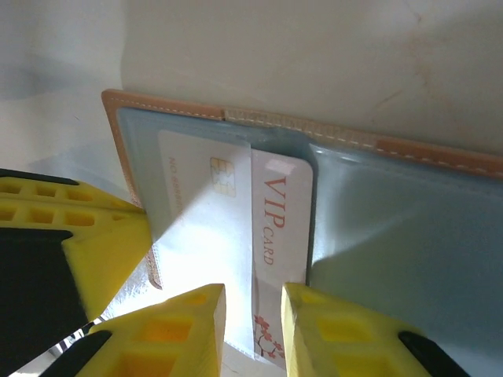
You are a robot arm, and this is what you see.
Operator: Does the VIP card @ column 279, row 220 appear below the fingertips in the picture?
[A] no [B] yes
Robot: A
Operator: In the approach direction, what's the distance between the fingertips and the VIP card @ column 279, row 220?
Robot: 0.4 in
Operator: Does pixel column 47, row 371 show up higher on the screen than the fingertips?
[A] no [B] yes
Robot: A
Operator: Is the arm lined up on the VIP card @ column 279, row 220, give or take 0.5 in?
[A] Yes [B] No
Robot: B
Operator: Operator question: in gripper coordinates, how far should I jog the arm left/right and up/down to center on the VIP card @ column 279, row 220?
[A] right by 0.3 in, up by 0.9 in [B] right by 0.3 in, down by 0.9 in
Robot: A
